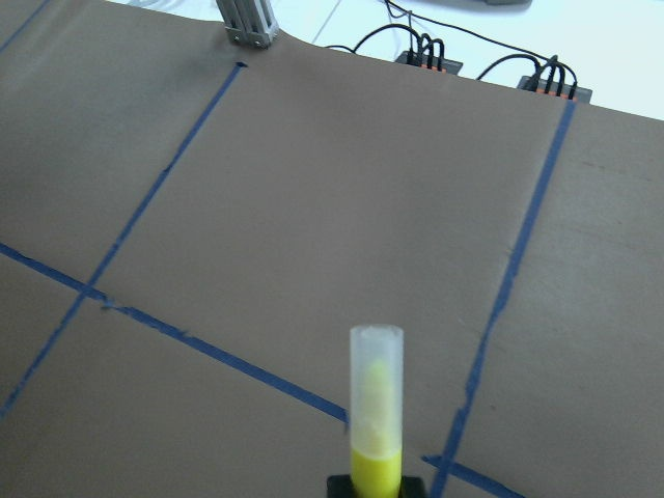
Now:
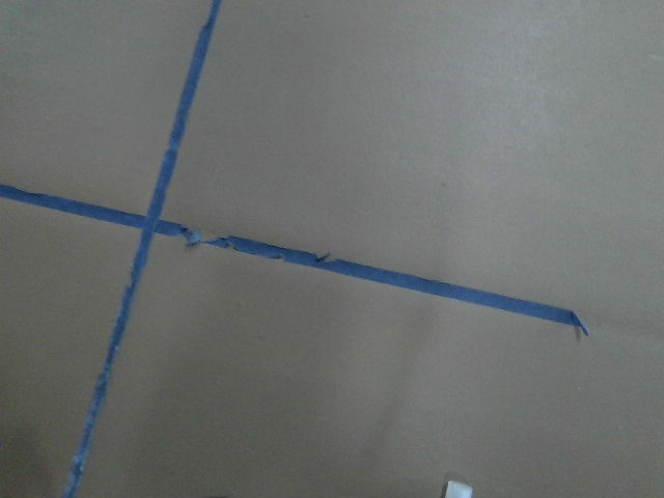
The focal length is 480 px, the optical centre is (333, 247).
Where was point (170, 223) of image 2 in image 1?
[98, 291]
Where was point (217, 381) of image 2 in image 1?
[83, 407]
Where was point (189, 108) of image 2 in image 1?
[138, 220]
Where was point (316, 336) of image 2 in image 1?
[159, 389]
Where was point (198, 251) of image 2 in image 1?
[108, 313]
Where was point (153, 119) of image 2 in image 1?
[114, 223]
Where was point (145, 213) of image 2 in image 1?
[85, 281]
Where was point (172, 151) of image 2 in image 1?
[116, 245]
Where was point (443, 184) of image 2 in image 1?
[281, 296]
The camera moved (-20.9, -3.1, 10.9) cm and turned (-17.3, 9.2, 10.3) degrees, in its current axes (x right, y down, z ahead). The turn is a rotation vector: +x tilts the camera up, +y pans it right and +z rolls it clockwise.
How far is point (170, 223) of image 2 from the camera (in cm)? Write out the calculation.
Match in image 1: (98, 291)
Lens distortion: small
With the camera's turn undone = (98, 291) rotated by (17.3, -9.2, -10.3) degrees = (-8, 196)
Disparity in x = -8 − 170 = -178 px
Pixels from centre = -8 − 333 = -341 px
Depth = (focal length × move right − pixels from centre × move ahead) / disparity = (480 × (-20.9) − (-341) × 10.9) / (-178) = (-10032 − (-3716.9)) / (-178) = -6315.1 / (-178) = 35.5 cm
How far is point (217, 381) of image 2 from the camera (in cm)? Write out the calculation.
Match in image 1: (83, 407)
Lens distortion: small
With the camera's turn undone = (83, 407) rotated by (17.3, -9.2, -10.3) degrees = (19, 314)
Disparity in x = 19 − 217 = -198 px
Pixels from centre = 19 − 333 = -314 px
Depth = (focal length × move right − pixels from centre × move ahead) / disparity = (480 × (-20.9) − (-314) × 10.9) / (-198) = (-10032 − (-3422.6)) / (-198) = -6609.4 / (-198) = 33.4 cm
